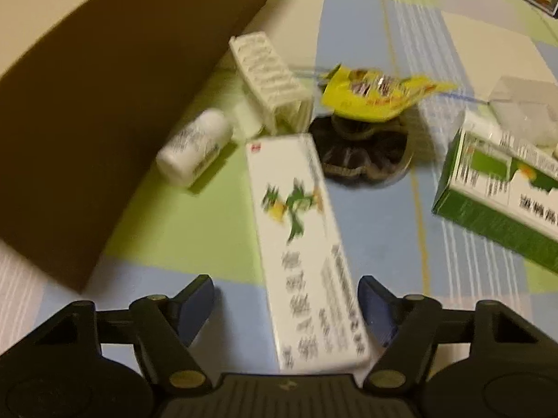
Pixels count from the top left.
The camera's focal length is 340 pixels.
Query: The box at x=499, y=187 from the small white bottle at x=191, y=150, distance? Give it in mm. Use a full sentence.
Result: Measured point to point, the box at x=499, y=187 and the small white bottle at x=191, y=150 are 180mm apart.
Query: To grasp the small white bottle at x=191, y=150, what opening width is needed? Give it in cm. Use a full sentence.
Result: The small white bottle at x=191, y=150 measures 2.6cm across.
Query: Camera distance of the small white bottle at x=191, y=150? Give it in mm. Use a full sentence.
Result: The range from the camera to the small white bottle at x=191, y=150 is 186mm.
